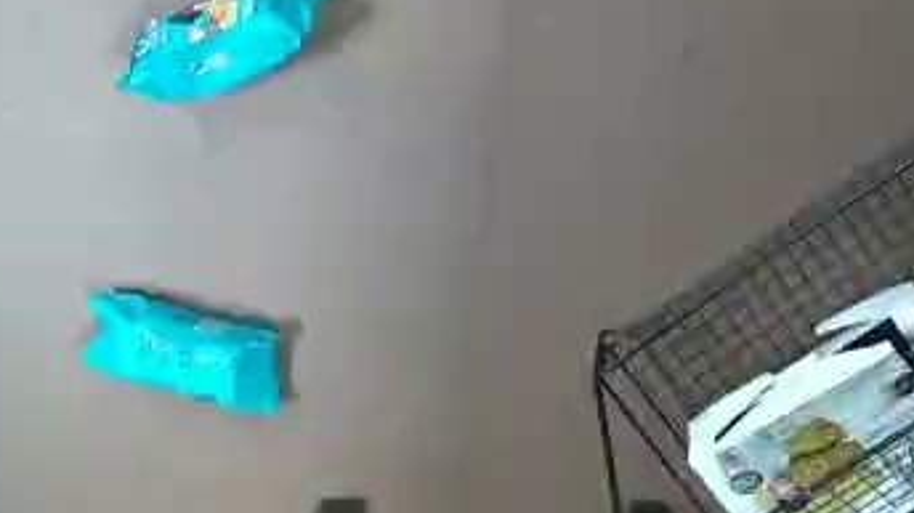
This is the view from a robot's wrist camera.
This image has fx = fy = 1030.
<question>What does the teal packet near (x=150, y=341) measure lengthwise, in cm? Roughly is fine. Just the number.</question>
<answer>12</answer>
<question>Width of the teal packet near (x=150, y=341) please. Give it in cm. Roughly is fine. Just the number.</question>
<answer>5</answer>
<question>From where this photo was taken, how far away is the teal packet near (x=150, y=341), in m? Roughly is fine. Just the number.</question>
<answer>0.63</answer>
